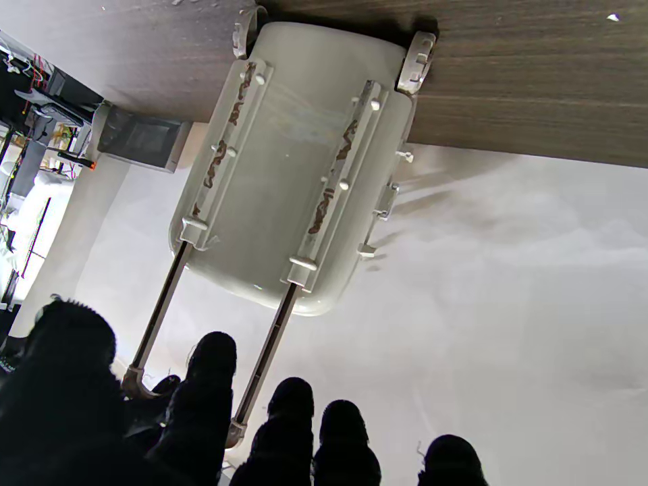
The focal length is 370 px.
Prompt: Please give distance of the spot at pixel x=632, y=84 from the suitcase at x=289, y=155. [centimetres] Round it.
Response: 28 centimetres

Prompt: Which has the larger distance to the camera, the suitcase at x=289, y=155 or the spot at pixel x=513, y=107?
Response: the spot at pixel x=513, y=107

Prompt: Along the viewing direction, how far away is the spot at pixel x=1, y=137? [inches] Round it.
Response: 110 inches

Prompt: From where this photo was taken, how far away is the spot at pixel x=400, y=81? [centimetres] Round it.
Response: 32 centimetres

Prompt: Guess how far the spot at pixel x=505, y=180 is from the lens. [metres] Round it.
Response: 0.49 metres

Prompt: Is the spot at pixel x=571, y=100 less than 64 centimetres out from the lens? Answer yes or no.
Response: yes

